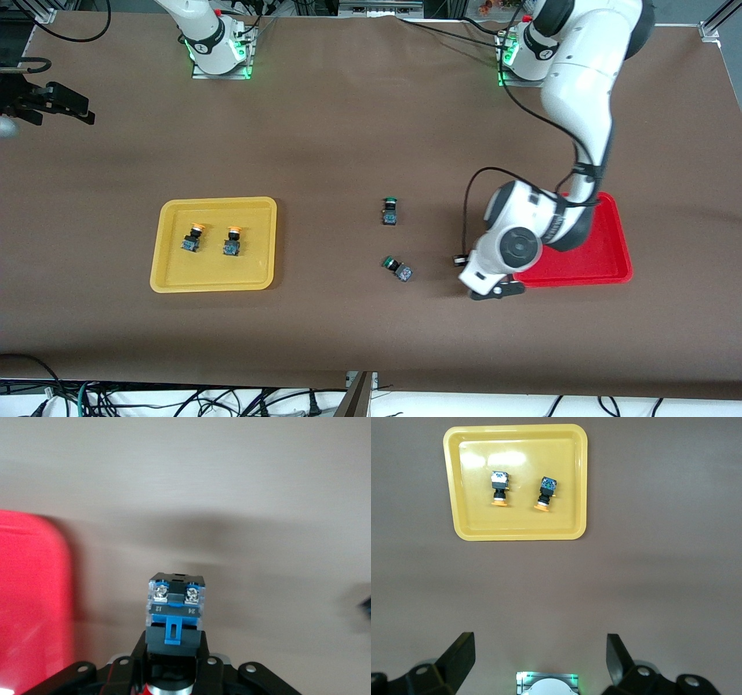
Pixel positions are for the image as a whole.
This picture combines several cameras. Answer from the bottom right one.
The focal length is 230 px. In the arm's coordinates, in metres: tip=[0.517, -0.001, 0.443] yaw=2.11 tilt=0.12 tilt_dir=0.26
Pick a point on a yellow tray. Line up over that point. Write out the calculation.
Yellow tray: at (516, 535)
Going straight down, the gripper lands at: (557, 540)
Error right in the image: about -0.106 m
Error up in the image: about 0.018 m
Image right, in the arm's axes = (cos(yaw), sin(yaw)) = (cos(2.11), sin(2.11)) = (-0.513, 0.858)
Image up, in the arm's axes = (-sin(yaw), cos(yaw)) = (-0.858, -0.513)
Move = error right * image right + error up * image up = -0.106 * (-0.513, 0.858) + 0.018 * (-0.858, -0.513) = (0.039, -0.100) m
Target = tip + move = (0.517, -0.001) + (0.039, -0.100) = (0.556, -0.101) m
Length of the move = sqrt(0.039^2 + (-0.100)^2) = 0.107 m
Lined up to begin with (within 0.02 m)? 0.107 >= 0.02, so no
